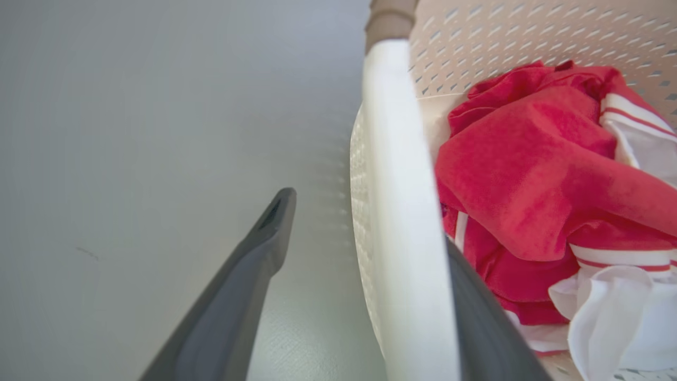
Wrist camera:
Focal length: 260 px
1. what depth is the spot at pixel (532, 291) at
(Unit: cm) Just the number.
15.6
